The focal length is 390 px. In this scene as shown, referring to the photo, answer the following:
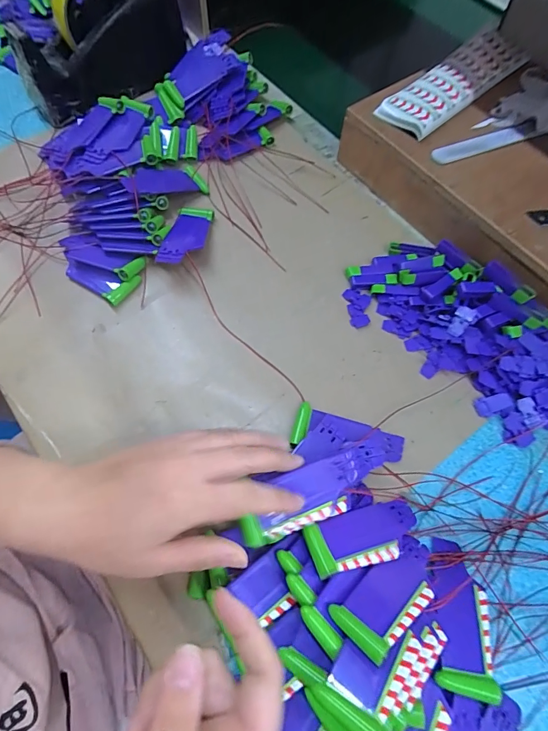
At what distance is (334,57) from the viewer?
61.5cm

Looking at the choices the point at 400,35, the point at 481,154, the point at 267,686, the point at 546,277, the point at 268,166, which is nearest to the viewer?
the point at 267,686

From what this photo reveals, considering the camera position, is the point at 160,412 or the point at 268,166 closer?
the point at 160,412

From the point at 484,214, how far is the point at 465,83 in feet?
0.52

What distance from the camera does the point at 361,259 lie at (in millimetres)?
381

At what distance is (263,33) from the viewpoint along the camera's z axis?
46.6 centimetres

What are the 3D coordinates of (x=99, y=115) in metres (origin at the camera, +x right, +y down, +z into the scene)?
(-0.184, -0.263, 0.408)

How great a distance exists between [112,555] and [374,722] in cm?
16.1

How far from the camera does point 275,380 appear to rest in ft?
1.11

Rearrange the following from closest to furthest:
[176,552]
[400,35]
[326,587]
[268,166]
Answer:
[176,552] → [326,587] → [268,166] → [400,35]

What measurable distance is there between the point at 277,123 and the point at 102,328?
1.037ft

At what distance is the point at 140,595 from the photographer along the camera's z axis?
27.0cm

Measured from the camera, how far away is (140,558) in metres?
0.22

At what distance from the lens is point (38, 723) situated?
0.721 feet

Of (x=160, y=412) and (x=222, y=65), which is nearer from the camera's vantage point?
(x=160, y=412)

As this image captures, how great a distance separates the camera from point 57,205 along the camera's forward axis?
0.40 m

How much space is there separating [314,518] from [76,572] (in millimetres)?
253

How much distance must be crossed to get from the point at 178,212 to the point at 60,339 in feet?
0.56

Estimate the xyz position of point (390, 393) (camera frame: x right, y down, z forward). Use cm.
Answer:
(10.0, 2.4, 33.2)

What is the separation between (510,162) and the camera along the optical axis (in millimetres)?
372

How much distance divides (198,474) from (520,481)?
255 millimetres

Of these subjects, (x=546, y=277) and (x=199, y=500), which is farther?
(x=546, y=277)

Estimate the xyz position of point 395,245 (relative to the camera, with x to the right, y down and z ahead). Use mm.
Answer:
(121, -119, 387)
